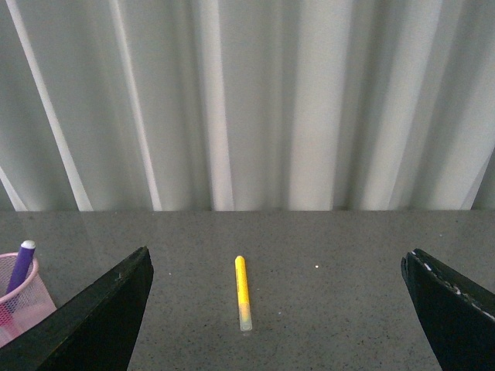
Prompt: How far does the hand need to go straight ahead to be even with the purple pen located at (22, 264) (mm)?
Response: 191 mm

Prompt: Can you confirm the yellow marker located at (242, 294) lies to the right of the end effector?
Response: no

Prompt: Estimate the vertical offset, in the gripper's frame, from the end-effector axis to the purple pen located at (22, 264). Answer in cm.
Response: down 18.9 cm

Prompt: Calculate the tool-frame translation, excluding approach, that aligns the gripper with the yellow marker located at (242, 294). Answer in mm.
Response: left 17 mm, down 284 mm

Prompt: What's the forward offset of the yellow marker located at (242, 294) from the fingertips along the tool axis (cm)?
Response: 23.3 cm

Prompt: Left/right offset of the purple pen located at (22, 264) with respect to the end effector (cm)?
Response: left 27.6 cm

